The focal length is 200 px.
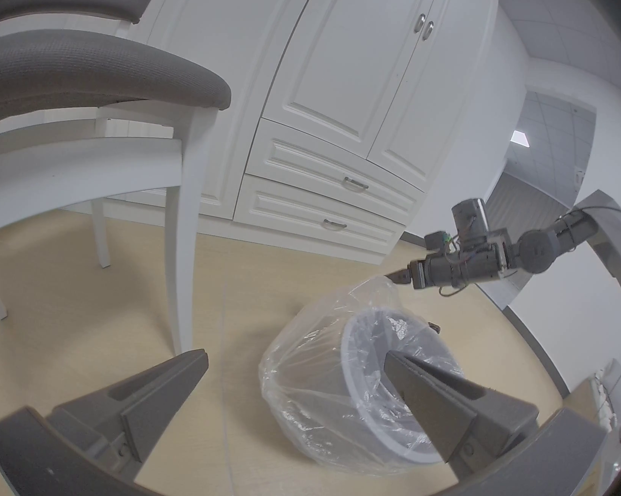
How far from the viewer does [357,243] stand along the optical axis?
2.984 feet

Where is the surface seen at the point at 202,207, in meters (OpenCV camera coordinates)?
(-0.373, -0.145, 0.618)

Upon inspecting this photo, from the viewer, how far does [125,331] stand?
0.28 metres

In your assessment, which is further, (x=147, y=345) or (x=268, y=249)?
(x=268, y=249)

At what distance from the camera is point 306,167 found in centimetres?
64.0

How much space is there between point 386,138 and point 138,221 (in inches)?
38.34

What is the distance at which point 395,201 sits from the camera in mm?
824

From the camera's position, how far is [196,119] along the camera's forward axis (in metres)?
0.12

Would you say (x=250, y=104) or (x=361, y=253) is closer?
(x=250, y=104)

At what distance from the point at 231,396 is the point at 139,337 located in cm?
22.6

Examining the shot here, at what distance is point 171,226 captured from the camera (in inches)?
6.30

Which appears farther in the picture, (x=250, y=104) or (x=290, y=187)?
(x=290, y=187)

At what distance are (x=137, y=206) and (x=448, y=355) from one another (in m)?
0.95

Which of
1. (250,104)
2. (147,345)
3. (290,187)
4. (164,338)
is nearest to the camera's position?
(147,345)

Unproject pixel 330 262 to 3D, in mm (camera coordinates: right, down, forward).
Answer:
(88, 63, 876)

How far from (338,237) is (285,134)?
18.56 inches

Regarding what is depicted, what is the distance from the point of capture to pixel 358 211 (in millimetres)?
803

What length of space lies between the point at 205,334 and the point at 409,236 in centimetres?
188.5

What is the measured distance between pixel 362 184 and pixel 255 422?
2.567ft

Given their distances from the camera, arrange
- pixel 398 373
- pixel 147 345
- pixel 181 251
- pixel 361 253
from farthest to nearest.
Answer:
pixel 361 253, pixel 147 345, pixel 181 251, pixel 398 373

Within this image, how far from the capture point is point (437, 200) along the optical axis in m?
1.65

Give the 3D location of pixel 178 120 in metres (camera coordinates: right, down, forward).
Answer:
(-0.099, -0.101, 0.116)

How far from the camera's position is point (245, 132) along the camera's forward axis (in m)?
0.53
